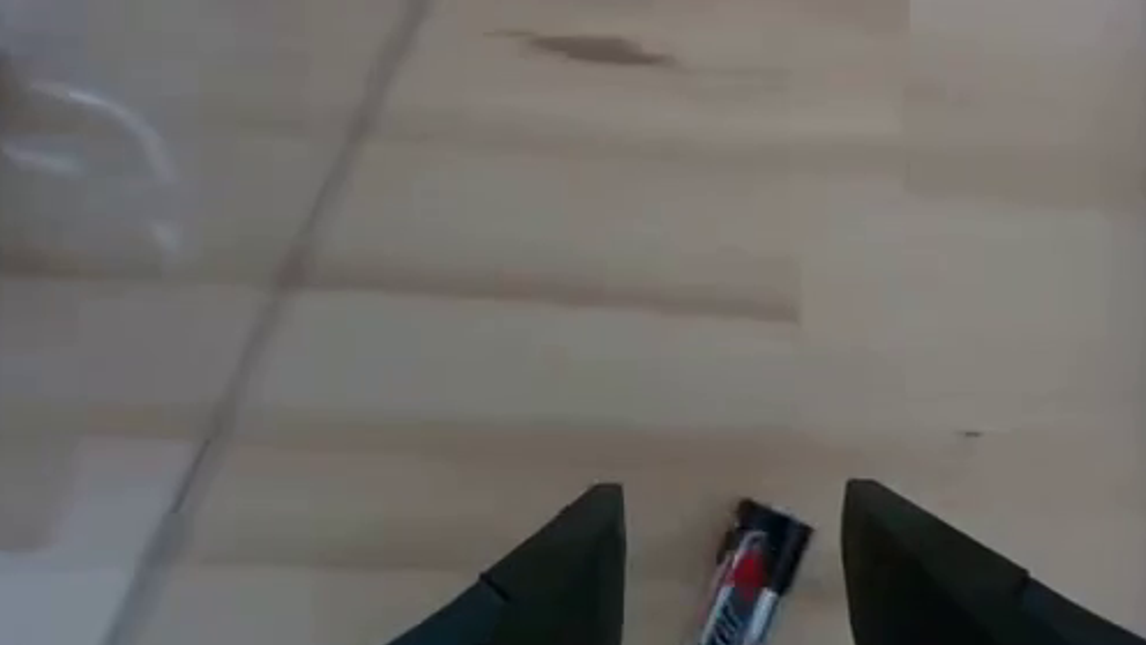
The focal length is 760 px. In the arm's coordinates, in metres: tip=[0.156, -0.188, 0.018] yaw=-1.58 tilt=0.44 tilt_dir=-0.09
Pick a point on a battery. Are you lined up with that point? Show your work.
Battery: at (763, 549)
Spot straight below the gripper: (699, 492)
Error right in the picture ≈ 0.010 m
Error up in the picture ≈ -0.010 m
Picture right, in the arm's axes = (cos(yaw), sin(yaw)) = (cos(-1.58), sin(-1.58)) = (-0.009, -1.000)
Picture up, in the arm's axes = (-sin(yaw), cos(yaw)) = (1.000, -0.009)
Move = error right × picture right + error up × picture up = 0.010 × (-0.009, -1.000) + (-0.010) × (1.000, -0.009) = (-0.010, -0.010) m
New position = tip + move = (0.156, -0.188) + (-0.010, -0.010) = (0.146, -0.198) m
Distance to move = √((-0.010)² + (-0.010)²) = 0.014 m
Lined up (within 0.02 m)? 0.014 < 0.02, so yes
